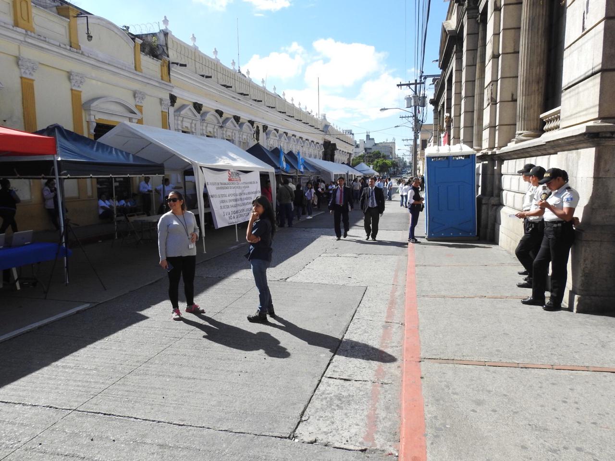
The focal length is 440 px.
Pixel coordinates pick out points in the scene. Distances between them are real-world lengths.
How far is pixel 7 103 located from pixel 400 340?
515 inches

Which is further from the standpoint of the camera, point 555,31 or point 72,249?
point 72,249

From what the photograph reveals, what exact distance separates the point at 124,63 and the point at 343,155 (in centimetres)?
5188

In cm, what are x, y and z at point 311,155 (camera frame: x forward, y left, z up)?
(4691, -39, 804)

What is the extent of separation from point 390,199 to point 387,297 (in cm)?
2887

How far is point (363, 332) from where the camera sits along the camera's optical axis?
533cm

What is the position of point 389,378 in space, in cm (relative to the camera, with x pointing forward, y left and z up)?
(414, -78, -139)

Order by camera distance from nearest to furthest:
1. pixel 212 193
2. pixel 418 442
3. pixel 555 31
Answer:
pixel 418 442 < pixel 555 31 < pixel 212 193

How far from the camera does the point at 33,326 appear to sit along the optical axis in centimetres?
553

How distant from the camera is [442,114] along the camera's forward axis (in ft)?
97.2

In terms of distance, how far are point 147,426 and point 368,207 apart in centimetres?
975

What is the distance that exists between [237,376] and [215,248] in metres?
7.73

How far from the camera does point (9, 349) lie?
483 cm

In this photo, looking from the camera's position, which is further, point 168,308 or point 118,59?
point 118,59

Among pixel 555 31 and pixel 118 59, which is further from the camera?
pixel 118 59

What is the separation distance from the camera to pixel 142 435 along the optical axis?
321cm

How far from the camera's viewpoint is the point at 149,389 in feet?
12.8

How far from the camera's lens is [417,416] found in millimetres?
3268

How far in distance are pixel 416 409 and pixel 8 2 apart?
49.2ft

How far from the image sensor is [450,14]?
2028 cm

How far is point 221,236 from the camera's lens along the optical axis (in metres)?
13.9

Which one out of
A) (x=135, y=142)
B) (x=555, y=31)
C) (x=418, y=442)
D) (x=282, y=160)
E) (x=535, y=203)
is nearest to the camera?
(x=418, y=442)

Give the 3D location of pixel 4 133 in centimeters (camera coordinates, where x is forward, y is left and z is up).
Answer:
(674, 466, 149)
